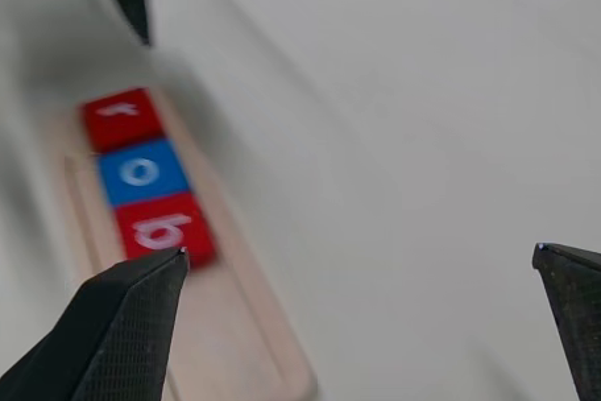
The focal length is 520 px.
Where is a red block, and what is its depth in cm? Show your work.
Location: (123, 119)
Edge pixels: (87, 131), (154, 110)
Size in the image = √((154 - 87)² + (131 - 110)²) = 70 px
Real size ≈ 3.0 cm
Distance = focal length × real size / size in the image = 520 × 3.0 / 70 = 22.3 cm
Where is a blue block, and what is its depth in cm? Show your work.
Location: (143, 172)
Edge pixels: (103, 184), (179, 163)
Size in the image = √((179 - 103)² + (184 - 163)²) = 79 px
Real size ≈ 3.1 cm
Distance = focal length × real size / size in the image = 520 × 3.1 / 79 = 20.4 cm
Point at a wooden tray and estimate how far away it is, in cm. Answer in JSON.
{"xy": [240, 373], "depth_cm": 17.4}
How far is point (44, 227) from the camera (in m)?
0.211
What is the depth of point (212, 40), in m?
0.286
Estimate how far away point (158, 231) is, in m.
0.196
